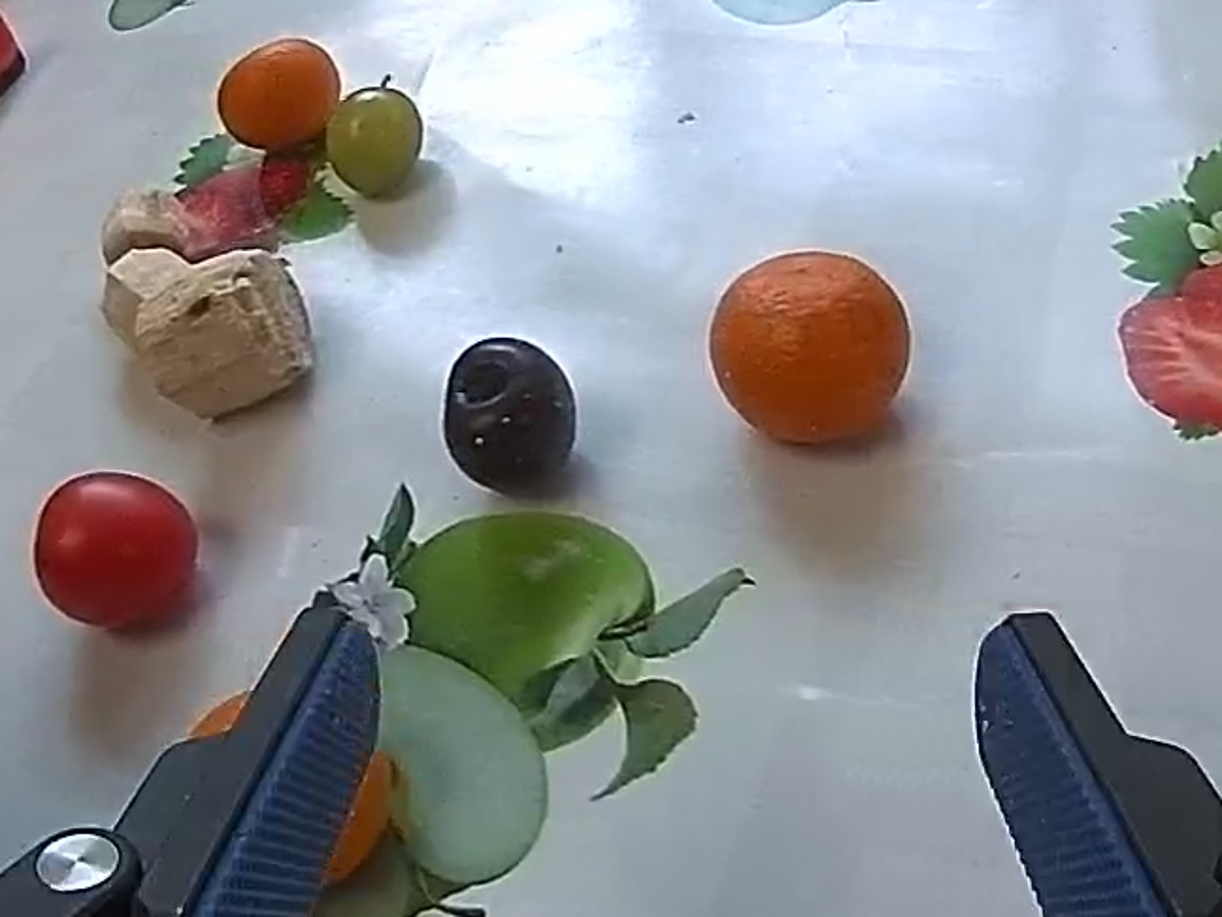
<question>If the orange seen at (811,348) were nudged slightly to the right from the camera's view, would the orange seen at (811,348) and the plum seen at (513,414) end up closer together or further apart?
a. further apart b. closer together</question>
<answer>a</answer>
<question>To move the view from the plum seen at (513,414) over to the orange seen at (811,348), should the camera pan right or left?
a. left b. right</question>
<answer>b</answer>
